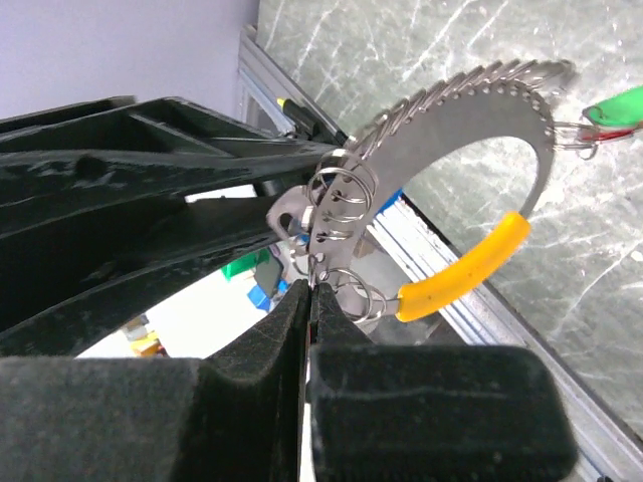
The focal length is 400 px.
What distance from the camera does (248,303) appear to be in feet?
9.52

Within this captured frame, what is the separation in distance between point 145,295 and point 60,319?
0.02 m

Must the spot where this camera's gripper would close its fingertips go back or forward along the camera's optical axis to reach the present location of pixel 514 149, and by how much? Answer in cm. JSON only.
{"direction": "forward", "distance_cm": 21.5}

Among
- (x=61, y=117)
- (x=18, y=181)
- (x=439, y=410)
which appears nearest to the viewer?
(x=439, y=410)

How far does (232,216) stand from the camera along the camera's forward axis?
0.497ft

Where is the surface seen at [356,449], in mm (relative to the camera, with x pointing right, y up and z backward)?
(2, -16, -29)

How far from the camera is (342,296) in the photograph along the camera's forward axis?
155 mm

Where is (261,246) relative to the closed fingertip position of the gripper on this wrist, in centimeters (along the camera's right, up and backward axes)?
(-2.2, 1.4, 0.0)

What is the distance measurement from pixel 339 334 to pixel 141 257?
0.264 feet

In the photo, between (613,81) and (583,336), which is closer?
(613,81)

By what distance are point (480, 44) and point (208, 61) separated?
49.5 centimetres

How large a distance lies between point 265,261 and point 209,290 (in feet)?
7.09

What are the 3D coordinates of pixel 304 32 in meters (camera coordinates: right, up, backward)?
(-0.033, 0.285, -0.544)

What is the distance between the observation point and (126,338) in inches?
108.84

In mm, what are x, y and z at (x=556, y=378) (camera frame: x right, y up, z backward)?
(243, -149, -418)

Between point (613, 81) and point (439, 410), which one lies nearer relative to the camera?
point (439, 410)

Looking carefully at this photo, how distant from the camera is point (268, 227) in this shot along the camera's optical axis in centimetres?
14.7

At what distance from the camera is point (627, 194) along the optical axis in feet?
1.00

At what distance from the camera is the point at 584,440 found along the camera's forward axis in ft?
1.37

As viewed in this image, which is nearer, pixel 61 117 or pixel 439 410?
pixel 439 410

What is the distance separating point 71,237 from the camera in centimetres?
12.2

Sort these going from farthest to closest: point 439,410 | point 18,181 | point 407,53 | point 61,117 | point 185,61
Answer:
point 185,61, point 407,53, point 61,117, point 18,181, point 439,410

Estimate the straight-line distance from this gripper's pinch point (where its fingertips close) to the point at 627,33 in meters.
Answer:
0.29

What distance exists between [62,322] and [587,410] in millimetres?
473

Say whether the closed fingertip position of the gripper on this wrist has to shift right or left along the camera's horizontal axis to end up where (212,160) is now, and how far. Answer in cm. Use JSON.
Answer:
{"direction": "left", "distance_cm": 3.6}

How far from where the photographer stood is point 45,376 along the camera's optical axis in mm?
33

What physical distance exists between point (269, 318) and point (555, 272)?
36.0 centimetres
